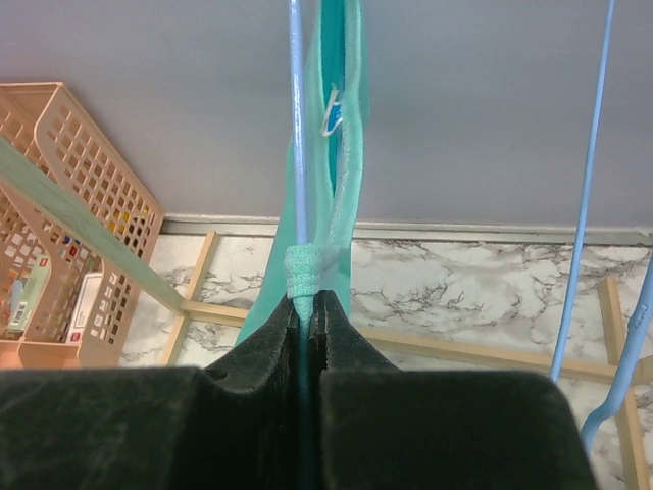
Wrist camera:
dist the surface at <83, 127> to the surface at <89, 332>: 26 centimetres.
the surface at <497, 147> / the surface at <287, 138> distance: 27 centimetres.
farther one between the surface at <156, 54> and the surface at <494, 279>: The surface at <494, 279>.
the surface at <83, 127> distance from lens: 49 centimetres.
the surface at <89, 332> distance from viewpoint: 52 centimetres.
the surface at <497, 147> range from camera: 50 centimetres.
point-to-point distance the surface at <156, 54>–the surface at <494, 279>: 53 centimetres.
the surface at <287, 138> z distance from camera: 52 centimetres.
